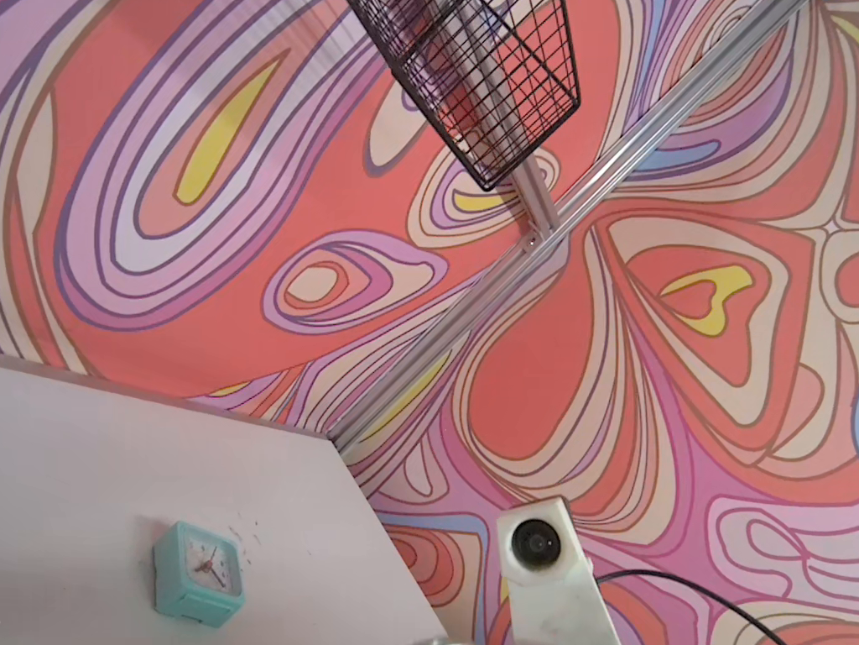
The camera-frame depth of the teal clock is 17 inches.
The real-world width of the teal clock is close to 3 inches.
